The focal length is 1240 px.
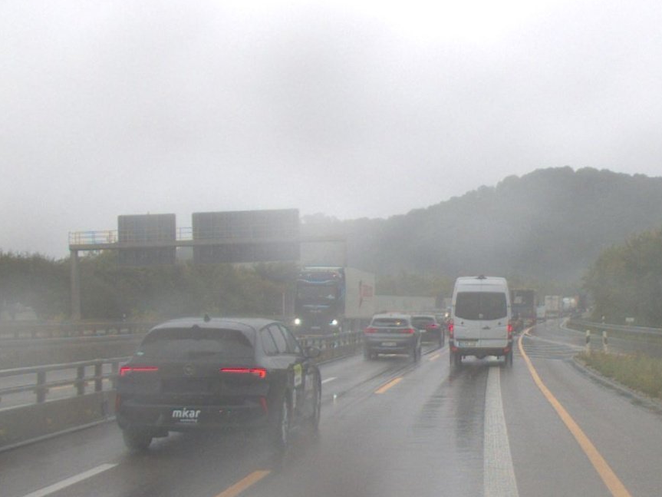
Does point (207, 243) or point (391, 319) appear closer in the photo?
point (207, 243)

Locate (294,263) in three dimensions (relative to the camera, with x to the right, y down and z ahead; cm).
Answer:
(-36, 15, 1299)

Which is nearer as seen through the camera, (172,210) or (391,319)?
(172,210)

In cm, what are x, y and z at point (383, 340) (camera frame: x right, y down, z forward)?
(178, 295, 4180)

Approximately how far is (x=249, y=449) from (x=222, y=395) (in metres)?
0.60

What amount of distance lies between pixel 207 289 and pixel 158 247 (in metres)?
0.62

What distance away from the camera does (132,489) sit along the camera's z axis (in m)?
12.7

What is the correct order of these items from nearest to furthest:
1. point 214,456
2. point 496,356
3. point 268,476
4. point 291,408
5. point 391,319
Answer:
point 268,476
point 214,456
point 291,408
point 496,356
point 391,319

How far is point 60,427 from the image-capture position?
51.0 ft

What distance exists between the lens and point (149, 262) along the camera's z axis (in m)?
12.9

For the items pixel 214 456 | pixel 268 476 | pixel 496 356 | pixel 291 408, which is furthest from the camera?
pixel 496 356

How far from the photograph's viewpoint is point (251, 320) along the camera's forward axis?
12907 millimetres

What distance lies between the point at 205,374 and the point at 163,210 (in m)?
1.65

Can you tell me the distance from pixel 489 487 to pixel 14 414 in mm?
5948

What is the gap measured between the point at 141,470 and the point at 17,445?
2.33 meters

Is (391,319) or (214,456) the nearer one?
(214,456)

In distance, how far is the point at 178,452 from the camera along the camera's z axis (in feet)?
41.8

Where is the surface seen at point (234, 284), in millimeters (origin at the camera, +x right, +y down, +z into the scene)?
(-978, 355, 12952)

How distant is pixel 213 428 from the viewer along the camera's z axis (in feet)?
41.7

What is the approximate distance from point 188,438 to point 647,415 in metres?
8.62

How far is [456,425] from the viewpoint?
36.9 metres

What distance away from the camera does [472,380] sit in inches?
1457

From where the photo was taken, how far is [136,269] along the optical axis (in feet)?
42.3
